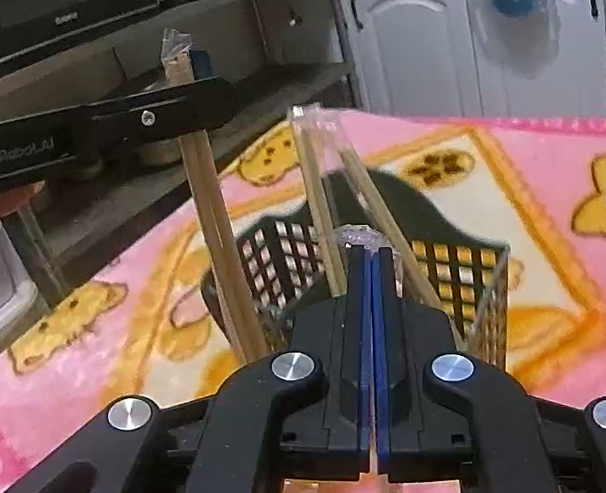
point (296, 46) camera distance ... 1.731 meters
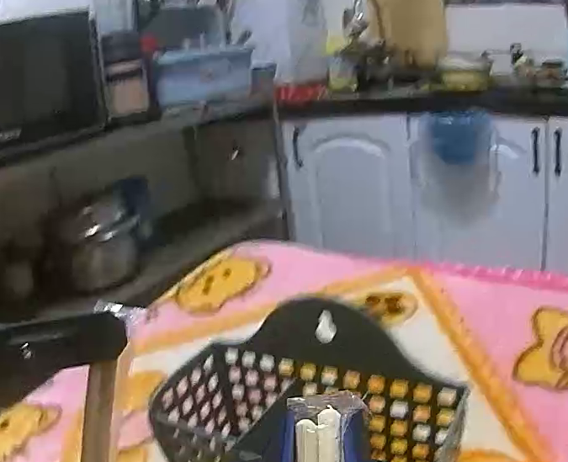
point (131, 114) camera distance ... 1.183 meters
